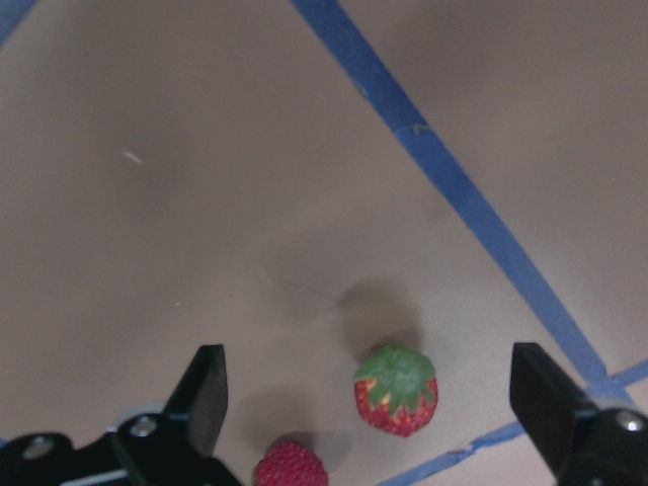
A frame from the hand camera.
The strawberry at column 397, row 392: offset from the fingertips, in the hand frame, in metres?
right 0.012 meters / down 0.017 meters / forward 0.007 meters
